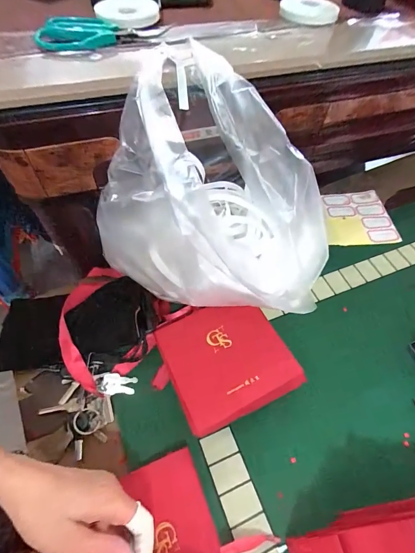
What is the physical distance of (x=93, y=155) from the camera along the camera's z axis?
37.0 centimetres

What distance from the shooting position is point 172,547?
12.07 inches

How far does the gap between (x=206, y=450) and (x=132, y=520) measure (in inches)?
4.40

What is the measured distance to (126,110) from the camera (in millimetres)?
341

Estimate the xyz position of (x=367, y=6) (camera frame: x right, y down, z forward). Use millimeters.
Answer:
(240, -401, 471)

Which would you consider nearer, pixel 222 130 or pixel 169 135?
pixel 169 135

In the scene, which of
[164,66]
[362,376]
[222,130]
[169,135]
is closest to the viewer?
[169,135]

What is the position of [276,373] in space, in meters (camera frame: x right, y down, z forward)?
(0.083, 0.116, 0.370)

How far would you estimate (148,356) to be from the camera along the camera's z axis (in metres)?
0.43

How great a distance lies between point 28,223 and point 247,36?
0.93 meters

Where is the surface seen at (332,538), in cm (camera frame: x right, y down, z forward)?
(12.4, 25.9, 30.0)

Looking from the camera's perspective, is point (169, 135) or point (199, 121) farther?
point (199, 121)

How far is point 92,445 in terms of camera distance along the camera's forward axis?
14.66 inches

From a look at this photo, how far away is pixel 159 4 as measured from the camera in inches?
16.50

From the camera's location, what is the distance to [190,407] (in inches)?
14.46

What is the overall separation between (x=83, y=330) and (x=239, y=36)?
0.42 m

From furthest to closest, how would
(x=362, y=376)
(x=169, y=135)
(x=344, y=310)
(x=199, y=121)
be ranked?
(x=344, y=310) → (x=362, y=376) → (x=199, y=121) → (x=169, y=135)

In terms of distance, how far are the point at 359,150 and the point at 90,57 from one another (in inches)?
16.30

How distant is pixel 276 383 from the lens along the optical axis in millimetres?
365

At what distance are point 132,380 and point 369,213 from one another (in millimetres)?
505

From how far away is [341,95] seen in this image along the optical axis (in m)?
0.41

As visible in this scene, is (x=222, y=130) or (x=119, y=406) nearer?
(x=222, y=130)

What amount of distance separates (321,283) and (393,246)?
0.17m
